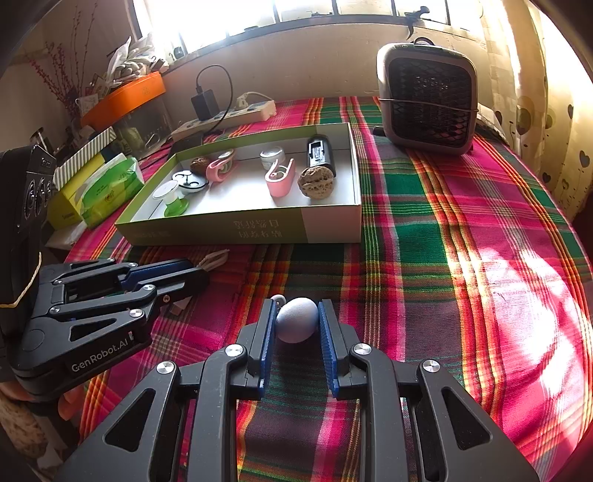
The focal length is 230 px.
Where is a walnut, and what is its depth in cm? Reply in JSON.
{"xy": [315, 181], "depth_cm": 17.8}
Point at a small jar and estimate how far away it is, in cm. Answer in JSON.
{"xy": [274, 153], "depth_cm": 23.1}
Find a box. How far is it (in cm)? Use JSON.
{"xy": [235, 211], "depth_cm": 14.9}
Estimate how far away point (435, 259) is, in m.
0.136
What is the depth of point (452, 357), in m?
0.094
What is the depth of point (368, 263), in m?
0.144
